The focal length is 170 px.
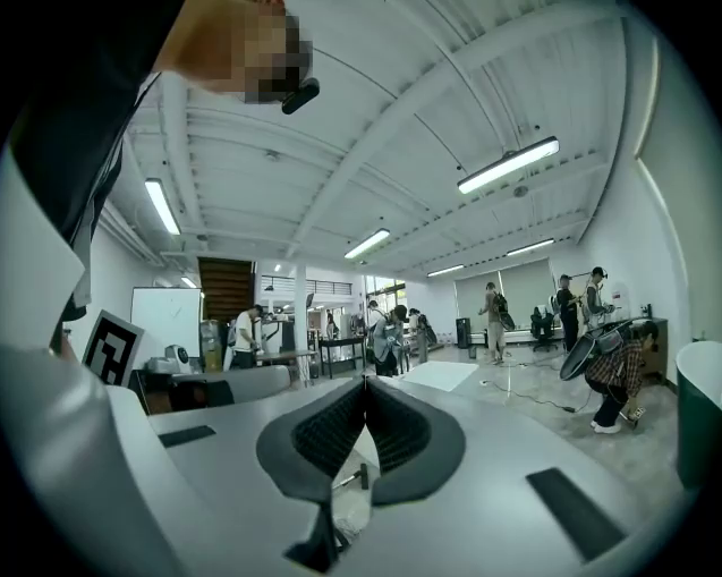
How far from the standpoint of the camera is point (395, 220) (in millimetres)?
2896

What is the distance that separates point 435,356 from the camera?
482.9cm

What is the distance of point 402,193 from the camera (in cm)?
221.3

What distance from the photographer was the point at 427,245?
390.3cm

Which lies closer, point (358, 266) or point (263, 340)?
point (263, 340)

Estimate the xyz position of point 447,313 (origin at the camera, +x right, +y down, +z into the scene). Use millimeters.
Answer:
(2873, 828, 5313)

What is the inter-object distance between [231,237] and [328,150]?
275.0 centimetres

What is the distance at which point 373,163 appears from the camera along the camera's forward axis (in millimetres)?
1718

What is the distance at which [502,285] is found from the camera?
453.5 cm

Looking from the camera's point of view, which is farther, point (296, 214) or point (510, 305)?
point (510, 305)

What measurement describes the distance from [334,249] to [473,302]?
15.630ft

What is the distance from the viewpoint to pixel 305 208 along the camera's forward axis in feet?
8.05

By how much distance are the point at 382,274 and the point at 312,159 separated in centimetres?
369.3

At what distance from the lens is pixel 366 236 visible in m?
3.39

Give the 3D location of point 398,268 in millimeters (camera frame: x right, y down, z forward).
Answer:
(1148, -629, 5170)

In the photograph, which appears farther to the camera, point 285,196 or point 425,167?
point 285,196

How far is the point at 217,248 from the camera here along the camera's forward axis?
2892 millimetres

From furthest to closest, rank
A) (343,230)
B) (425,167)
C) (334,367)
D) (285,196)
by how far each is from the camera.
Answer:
(334,367)
(343,230)
(285,196)
(425,167)

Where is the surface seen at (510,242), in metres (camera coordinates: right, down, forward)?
(3.535, -1.125, 3.212)

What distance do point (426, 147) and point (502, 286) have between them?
5.11 m

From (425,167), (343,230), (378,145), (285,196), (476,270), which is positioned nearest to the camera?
(378,145)

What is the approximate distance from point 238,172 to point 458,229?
3788 millimetres

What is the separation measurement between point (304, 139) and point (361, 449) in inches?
119.11
